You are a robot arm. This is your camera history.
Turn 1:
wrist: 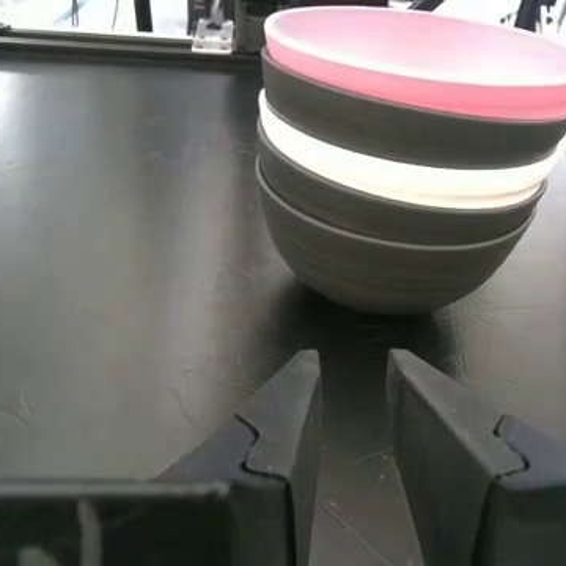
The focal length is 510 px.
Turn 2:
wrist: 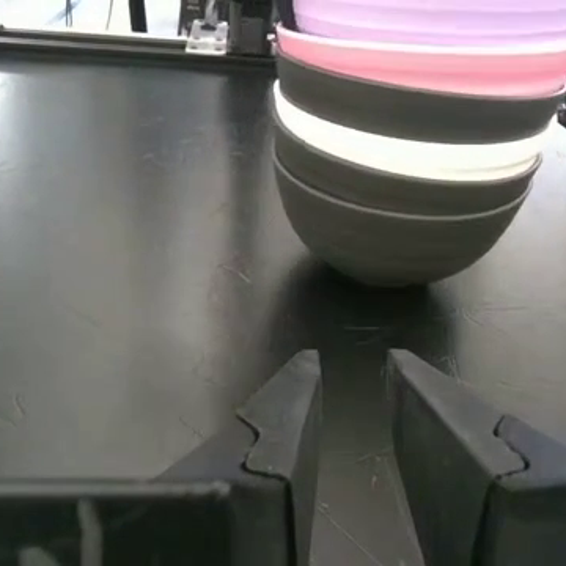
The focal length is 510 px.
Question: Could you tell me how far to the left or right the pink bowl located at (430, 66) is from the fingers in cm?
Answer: Right by 3.7 centimeters

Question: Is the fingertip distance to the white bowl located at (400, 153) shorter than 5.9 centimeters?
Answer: No

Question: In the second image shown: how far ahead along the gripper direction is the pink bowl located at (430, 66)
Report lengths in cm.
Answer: 12.3 centimeters

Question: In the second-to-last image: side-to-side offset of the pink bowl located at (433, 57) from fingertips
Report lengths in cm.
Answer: Right by 5.8 centimeters

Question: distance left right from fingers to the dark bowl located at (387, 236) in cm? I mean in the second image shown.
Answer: Right by 2.7 centimeters

